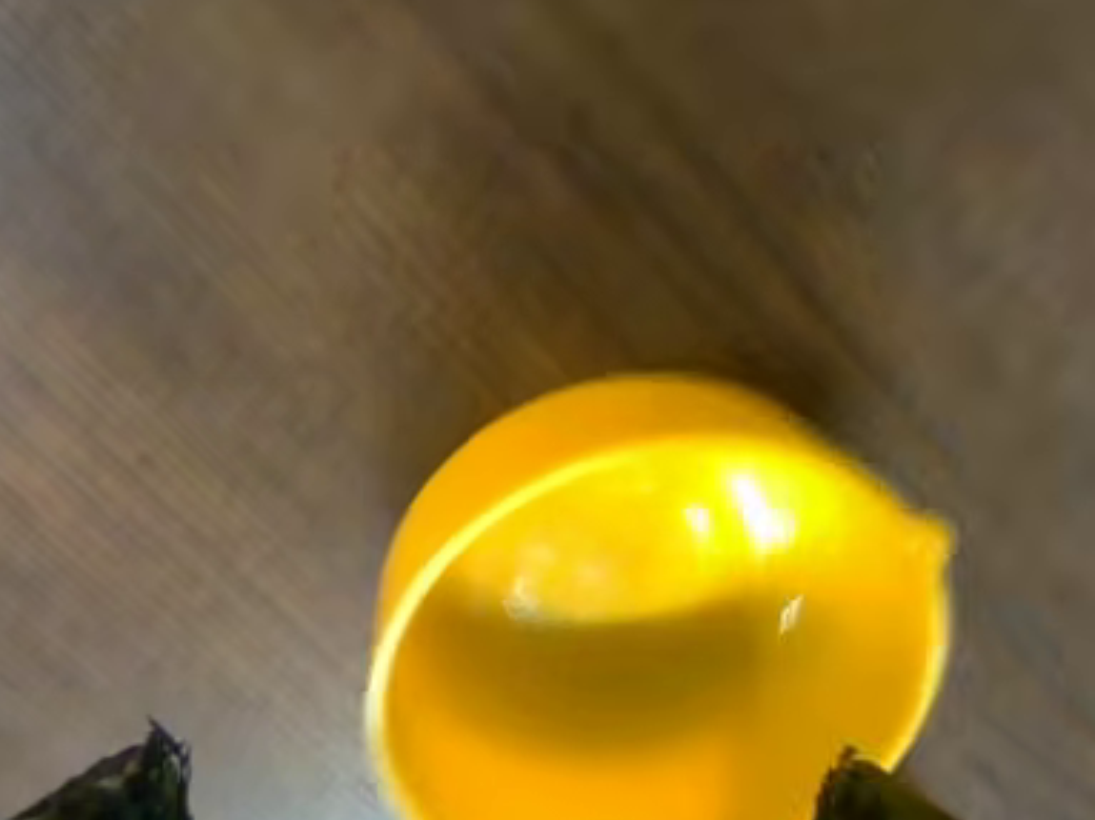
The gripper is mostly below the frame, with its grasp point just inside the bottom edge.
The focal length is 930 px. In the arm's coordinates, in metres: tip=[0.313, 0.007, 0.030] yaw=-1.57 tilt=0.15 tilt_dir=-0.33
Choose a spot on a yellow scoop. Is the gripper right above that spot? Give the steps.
Yellow scoop: at (659, 647)
Going straight down, the gripper lands at: (497, 650)
Offset right in the picture ≈ 0.023 m
Offset up in the picture ≈ -0.002 m
Picture right, in the arm's axes = (cos(yaw), sin(yaw)) = (cos(-1.57), sin(-1.57)) = (0.001, -1.000)
Picture up, in the arm's axes = (-sin(yaw), cos(yaw)) = (1.000, 0.001)
Move = offset right * picture right + offset up * picture up = 0.023 * (0.001, -1.000) + (-0.002) * (1.000, 0.001) = (-0.002, -0.023) m
New position = tip + move = (0.313, 0.007) + (-0.002, -0.023) = (0.311, -0.016) m
Distance to move = sqrt((-0.002)^2 + (-0.023)^2) = 0.023 m
Lined up (within 0.02 m)? 0.023 >= 0.02, so no
